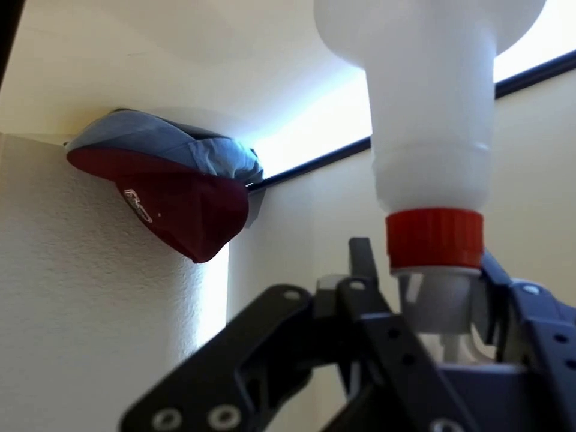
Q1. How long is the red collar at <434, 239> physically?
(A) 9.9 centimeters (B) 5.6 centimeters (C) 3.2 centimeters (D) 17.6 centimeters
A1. C

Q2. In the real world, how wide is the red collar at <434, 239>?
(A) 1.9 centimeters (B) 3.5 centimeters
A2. A

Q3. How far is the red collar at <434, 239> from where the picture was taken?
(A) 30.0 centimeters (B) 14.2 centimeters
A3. B

